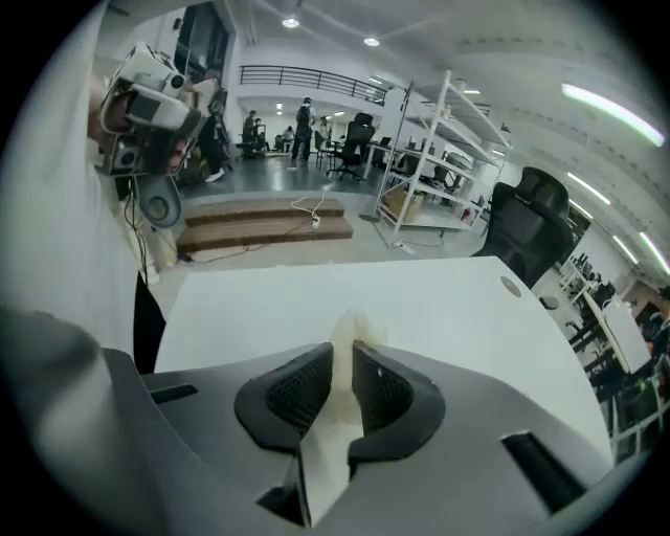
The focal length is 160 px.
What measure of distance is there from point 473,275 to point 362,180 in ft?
10.564

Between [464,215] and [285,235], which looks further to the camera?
[464,215]

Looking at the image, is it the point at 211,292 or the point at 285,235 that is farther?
the point at 285,235

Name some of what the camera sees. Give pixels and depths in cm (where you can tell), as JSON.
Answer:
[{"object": "pale crumpled tissue", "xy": [347, 356]}, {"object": "tabletop", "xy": [314, 304], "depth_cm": 14.2}]

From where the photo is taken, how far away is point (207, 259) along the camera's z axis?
1.163 meters

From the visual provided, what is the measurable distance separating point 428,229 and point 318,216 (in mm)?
1738

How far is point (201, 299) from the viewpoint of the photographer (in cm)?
11.8

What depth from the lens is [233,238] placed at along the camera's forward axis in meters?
1.271

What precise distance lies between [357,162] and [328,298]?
3134 mm

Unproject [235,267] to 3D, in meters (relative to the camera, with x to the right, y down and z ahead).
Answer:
(-0.890, 0.007, 1.166)

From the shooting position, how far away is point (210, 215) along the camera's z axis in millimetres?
1331

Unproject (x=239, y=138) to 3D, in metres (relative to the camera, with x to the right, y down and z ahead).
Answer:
(-2.630, -3.268, 2.949)

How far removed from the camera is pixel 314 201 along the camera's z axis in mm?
1861

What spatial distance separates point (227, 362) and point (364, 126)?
3.080 m

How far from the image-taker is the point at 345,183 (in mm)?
2572

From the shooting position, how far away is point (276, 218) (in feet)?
5.194

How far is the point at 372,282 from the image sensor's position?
17.5cm

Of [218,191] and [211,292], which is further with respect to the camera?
[218,191]
